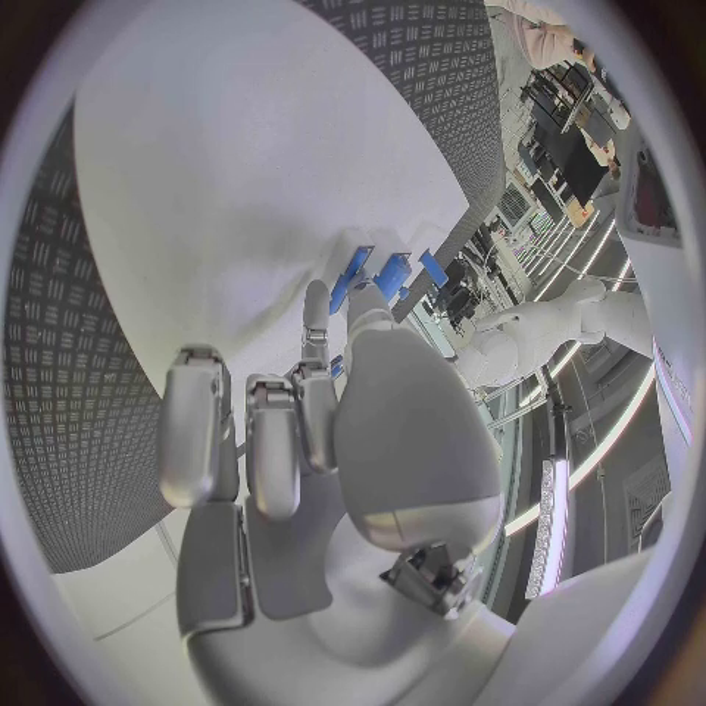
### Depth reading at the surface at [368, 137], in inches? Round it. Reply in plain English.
3 inches or so.

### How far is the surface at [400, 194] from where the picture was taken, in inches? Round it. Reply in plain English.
The depth is 5 inches.

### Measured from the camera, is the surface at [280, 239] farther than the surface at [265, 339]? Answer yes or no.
No

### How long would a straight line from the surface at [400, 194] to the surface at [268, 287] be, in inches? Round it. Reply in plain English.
My estimate is 4 inches.

